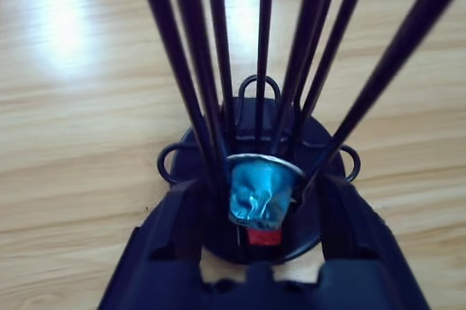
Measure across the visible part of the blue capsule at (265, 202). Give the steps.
True size ≈ 3.0 cm
Endpoints: (265, 155), (265, 229)
Size in pixels = 229 - 155 = 74 px
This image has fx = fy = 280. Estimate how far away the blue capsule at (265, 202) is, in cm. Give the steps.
Depth = focal length × true size / size in pixels = 280 × 3.0 / 74 = 11.4 cm
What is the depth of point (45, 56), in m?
0.199
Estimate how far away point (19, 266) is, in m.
0.162
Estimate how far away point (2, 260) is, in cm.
16.2
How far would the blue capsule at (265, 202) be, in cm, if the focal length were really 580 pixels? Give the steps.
Depth = focal length × true size / size in pixels = 580 × 3.0 / 74 = 23.5 cm
